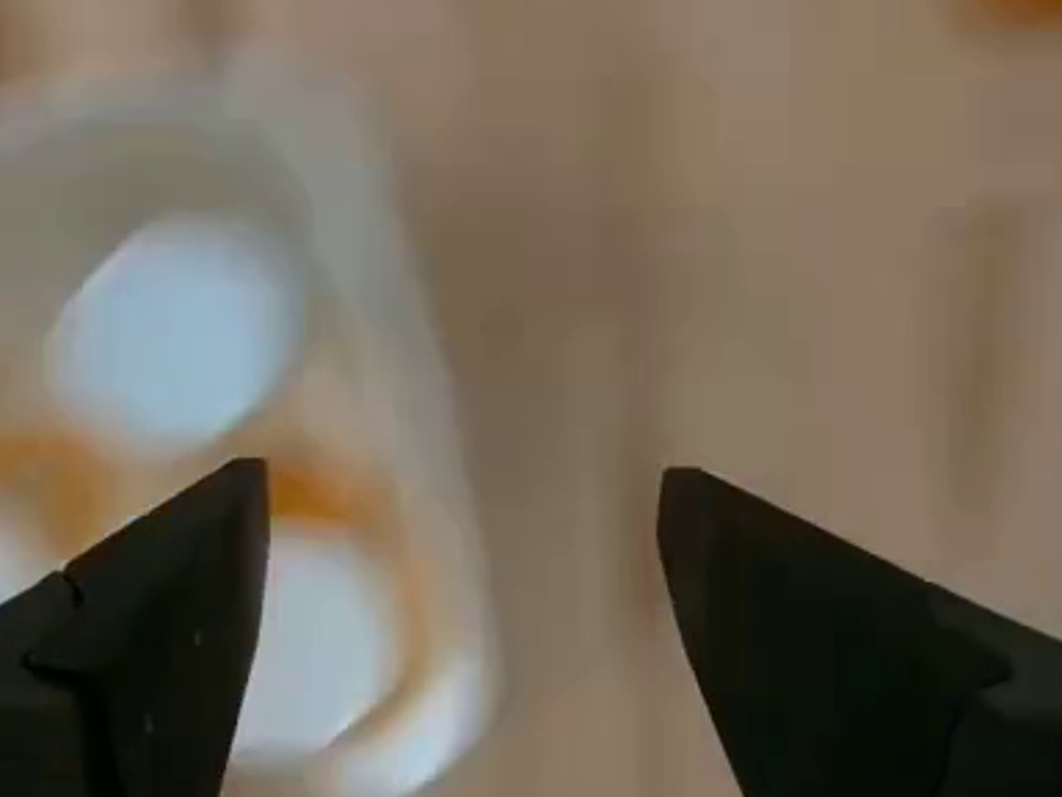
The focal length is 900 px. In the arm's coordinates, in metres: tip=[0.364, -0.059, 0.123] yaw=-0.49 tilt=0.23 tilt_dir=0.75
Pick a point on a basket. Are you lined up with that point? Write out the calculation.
Basket: at (368, 268)
Spot straight below the gripper: (403, 369)
Offset right in the picture ≈ -0.009 m
Offset up in the picture ≈ 0.026 m
Picture right, in the arm's axes = (cos(yaw), sin(yaw)) = (cos(-0.49), sin(-0.49)) = (0.882, -0.471)
Picture up, in the arm's axes = (-sin(yaw), cos(yaw)) = (0.471, 0.882)
Move = offset right · picture right + offset up · picture up = -0.009 · (0.882, -0.471) + 0.026 · (0.471, 0.882) = (0.004, 0.027) m
New position = tip + move = (0.364, -0.059) + (0.004, 0.027) = (0.368, -0.032) m
Distance to move = √(0.004² + 0.027²) = 0.027 m
Lined up (within 0.02 m)? 0.027 ≥ 0.02, so no
